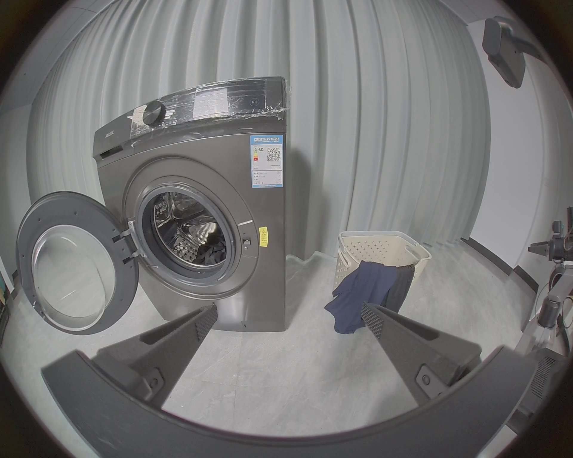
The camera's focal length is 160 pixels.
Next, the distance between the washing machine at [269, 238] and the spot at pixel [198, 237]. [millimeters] 535
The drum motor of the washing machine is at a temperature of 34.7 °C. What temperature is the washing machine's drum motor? 34.7 °C.
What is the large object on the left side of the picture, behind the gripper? A front-loading washing machine.
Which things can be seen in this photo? There is a washing machine with its door open, a basket with clothes hanging over its edge, a pale curtain and the gripper's two fingers.
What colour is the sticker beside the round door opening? The sticker beside the door opening is yellow.
